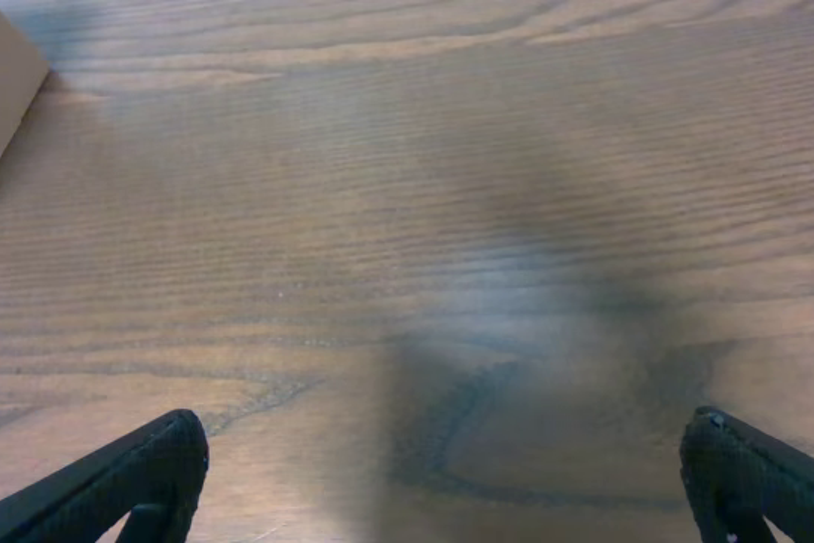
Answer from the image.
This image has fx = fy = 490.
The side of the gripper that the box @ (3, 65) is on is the left.
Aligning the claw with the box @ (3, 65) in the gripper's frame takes 9.7 inches to the left and 2.4 inches up.
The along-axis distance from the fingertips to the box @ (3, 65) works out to 8.7 inches.
